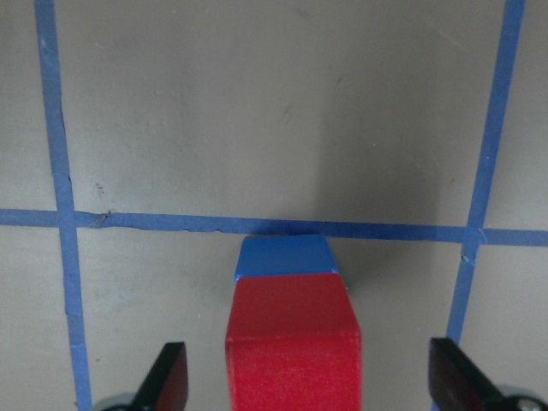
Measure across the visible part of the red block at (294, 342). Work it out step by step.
Physical size: about 4.8 cm
Edges: (225, 342), (360, 342)
Size in pixels = 360 - 225 = 135 px
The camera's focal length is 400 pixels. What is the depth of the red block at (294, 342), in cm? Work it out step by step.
Depth = focal length * physical size / size in pixels = 400 * 4.8 / 135 = 14.2 cm
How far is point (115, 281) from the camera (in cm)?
24.0
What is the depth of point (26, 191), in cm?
22.5
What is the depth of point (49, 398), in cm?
26.3
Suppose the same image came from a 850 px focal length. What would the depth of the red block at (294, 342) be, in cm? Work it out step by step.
Depth = focal length * physical size / size in pixels = 850 * 4.8 / 135 = 30.2 cm
